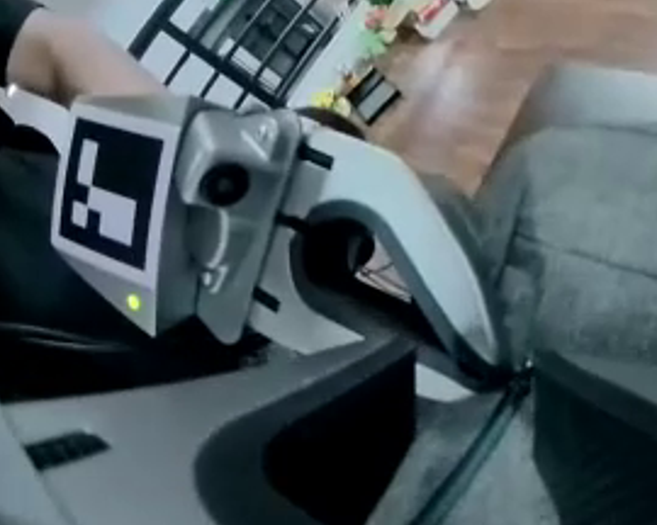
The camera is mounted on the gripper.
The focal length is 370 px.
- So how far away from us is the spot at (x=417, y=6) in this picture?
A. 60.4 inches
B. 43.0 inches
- A. 60.4 inches
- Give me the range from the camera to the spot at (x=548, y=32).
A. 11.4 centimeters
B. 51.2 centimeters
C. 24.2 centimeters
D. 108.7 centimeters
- D. 108.7 centimeters
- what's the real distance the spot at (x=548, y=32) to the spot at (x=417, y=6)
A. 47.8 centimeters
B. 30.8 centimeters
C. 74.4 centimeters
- C. 74.4 centimeters
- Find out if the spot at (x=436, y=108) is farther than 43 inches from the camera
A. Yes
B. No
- A. Yes
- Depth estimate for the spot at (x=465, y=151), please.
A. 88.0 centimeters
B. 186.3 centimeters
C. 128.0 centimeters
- C. 128.0 centimeters
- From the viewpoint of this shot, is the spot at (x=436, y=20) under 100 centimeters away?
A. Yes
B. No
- B. No
